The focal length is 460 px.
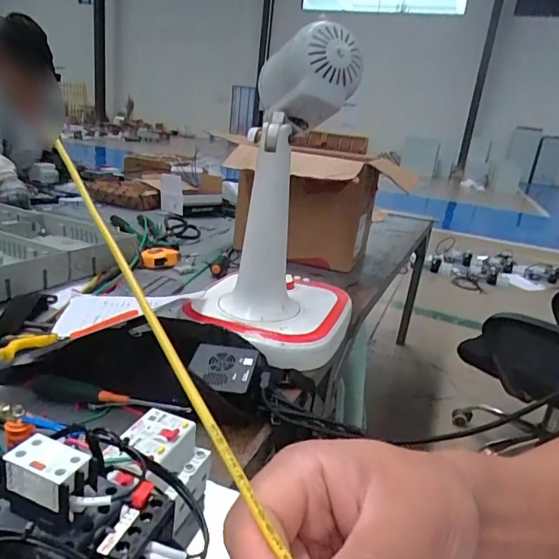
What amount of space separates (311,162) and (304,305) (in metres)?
0.395

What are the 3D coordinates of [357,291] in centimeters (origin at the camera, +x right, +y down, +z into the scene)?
(16.8, 2.6, 100.6)

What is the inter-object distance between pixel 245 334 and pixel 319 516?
486 mm

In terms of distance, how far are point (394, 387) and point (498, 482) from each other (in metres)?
1.693

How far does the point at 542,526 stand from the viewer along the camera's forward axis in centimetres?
26.4

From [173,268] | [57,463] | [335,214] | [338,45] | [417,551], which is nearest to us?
[417,551]

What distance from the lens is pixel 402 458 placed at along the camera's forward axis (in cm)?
20.4

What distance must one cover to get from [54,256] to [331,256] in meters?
0.665

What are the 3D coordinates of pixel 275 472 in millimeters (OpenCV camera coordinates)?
(-2, 73, 176)

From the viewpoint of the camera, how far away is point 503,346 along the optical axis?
125.2 centimetres

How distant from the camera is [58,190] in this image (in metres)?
1.623

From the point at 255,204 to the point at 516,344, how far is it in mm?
926

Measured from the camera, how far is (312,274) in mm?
1056

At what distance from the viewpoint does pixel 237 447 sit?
0.502 metres

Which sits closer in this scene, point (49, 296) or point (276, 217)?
point (276, 217)

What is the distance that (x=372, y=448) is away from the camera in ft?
0.681

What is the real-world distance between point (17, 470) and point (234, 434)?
0.946 feet

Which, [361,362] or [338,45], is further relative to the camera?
[361,362]

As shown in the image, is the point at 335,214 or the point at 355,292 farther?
the point at 335,214

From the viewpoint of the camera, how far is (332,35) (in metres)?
0.593

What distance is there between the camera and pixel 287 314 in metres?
0.695

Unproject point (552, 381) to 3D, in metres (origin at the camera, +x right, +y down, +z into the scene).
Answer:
(0.708, 0.265, 1.204)

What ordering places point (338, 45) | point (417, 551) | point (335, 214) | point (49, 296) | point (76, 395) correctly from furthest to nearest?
1. point (335, 214)
2. point (49, 296)
3. point (338, 45)
4. point (76, 395)
5. point (417, 551)
